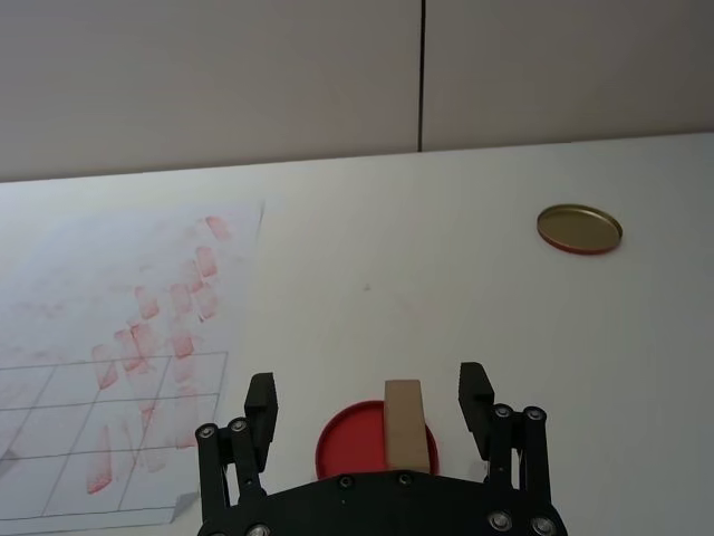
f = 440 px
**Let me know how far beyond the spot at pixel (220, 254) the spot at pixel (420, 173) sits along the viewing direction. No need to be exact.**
Roughly 73 mm.

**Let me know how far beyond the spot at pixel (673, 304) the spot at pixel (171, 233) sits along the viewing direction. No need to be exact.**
Roughly 95 mm.

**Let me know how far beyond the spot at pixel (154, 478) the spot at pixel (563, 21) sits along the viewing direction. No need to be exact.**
Roughly 169 mm.

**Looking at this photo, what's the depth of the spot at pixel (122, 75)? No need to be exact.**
Approximately 427 mm.

